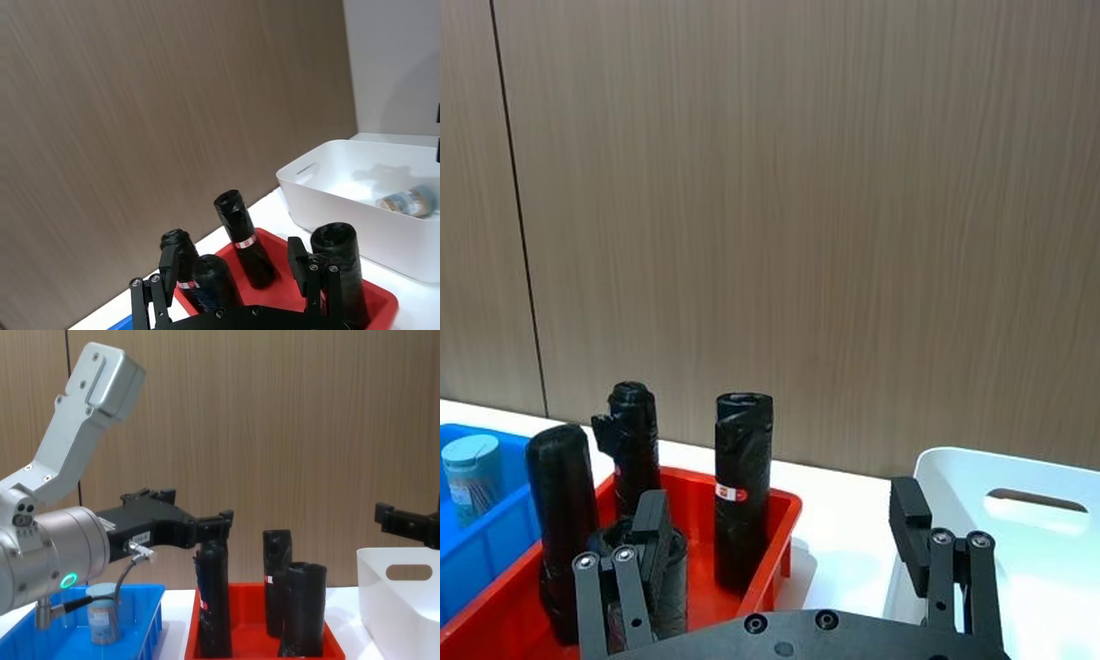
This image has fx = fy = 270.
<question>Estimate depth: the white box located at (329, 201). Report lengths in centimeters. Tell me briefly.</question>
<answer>Approximately 43.3 cm.</answer>
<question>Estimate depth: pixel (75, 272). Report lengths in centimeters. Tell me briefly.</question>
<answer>Approximately 47.4 cm.</answer>
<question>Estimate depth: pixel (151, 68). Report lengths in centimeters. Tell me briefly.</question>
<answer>Approximately 49.9 cm.</answer>
